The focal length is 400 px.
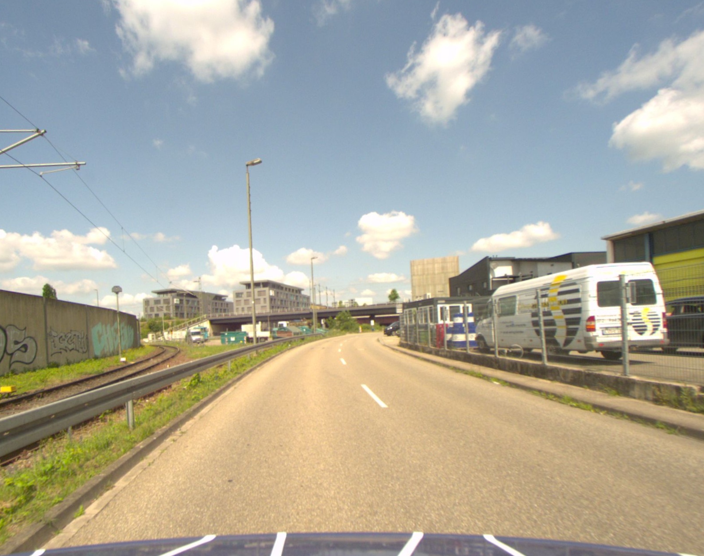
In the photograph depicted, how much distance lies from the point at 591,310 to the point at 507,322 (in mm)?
3670

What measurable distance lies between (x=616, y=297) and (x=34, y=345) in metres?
23.6

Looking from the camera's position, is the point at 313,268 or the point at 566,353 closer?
the point at 566,353

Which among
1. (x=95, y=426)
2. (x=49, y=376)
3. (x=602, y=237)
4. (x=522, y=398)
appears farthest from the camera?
(x=602, y=237)

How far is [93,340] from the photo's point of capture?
26.0 m

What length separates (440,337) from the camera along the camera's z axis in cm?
1988

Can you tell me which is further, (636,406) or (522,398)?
(522,398)

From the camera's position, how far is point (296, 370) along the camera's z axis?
14.9 metres

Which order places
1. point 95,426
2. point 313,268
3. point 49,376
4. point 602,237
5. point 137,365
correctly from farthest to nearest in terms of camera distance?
point 313,268 > point 602,237 > point 137,365 > point 49,376 > point 95,426

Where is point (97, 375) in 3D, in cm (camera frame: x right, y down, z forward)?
(-1199, 449, 1672)

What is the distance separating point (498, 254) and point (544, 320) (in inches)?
1588

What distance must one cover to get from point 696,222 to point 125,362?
110 feet

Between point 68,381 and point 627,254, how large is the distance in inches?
1296

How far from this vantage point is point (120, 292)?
24651 mm

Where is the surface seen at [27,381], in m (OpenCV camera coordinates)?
(-13.25, 4.11, 14.01)

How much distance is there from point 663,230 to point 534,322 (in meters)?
18.9

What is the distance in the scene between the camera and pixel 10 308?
1650cm

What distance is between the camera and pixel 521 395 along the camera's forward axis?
975 centimetres

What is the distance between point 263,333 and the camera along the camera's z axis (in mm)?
47299

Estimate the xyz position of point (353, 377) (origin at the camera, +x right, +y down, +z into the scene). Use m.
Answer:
(-0.04, 3.22, 12.91)

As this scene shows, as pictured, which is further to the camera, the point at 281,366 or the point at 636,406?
the point at 281,366

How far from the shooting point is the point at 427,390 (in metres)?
10.4

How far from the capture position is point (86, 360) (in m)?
24.1
